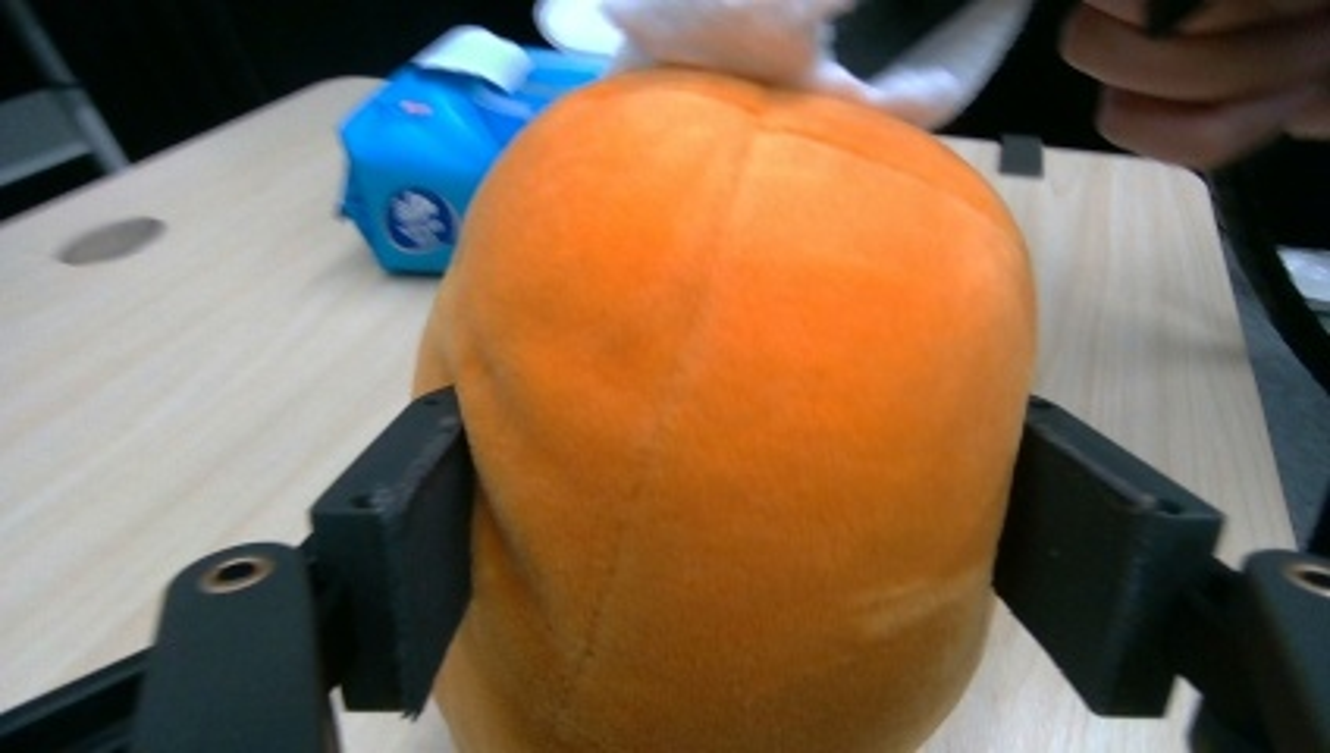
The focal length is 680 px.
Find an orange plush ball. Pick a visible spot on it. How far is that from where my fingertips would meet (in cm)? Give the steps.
Where the fingertips would meet: at (723, 422), depth ≈ 11.4 cm
Orange plush ball: at (738, 390), depth ≈ 6.4 cm
Ahead = object depth − fingertip depth = 6.4 − 11.4 = -5.0 cm
Right of the fingertips ≈ -0.3 cm
Down from the fingertips ≈ -0.6 cm
Total distance = √(ahead² + right² + down²) = √((-5.0)² + (-0.3)² + (-0.6)²) = 5.0 cm
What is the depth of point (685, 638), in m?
0.066
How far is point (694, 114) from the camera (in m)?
0.073
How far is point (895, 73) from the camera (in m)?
0.099
